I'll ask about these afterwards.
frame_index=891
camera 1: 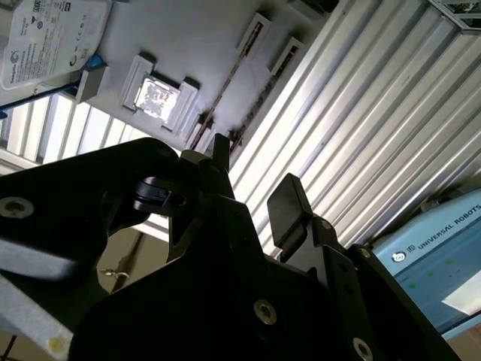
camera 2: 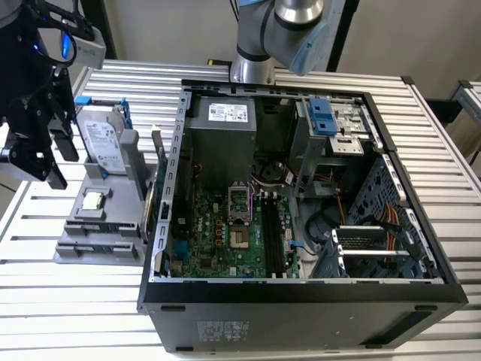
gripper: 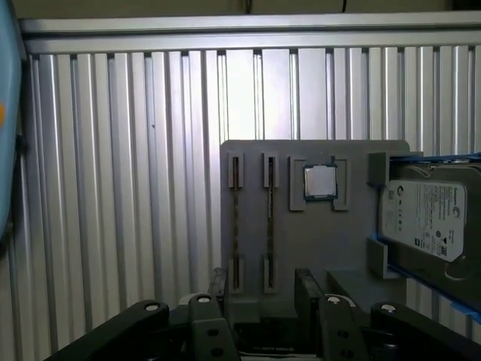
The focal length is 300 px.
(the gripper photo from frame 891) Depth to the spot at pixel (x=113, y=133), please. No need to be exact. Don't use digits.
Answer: Thirty-two centimetres
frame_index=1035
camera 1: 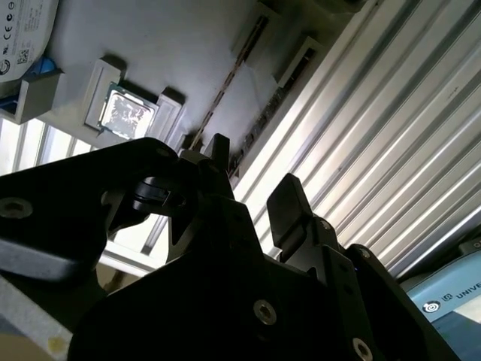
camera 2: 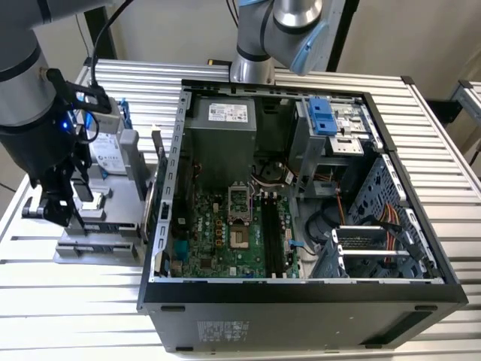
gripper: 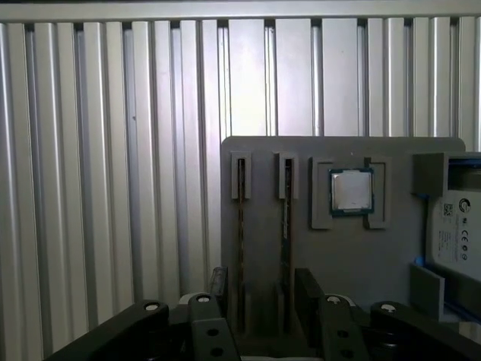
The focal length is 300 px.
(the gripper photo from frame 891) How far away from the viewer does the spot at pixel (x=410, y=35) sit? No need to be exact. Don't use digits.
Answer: Thirty-three centimetres
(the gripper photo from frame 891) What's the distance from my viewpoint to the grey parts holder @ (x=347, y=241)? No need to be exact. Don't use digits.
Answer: Thirty-three centimetres
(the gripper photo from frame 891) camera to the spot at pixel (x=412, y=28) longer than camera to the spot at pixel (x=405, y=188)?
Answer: Yes
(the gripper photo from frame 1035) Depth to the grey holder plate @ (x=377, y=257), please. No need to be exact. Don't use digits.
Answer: Twenty-five centimetres
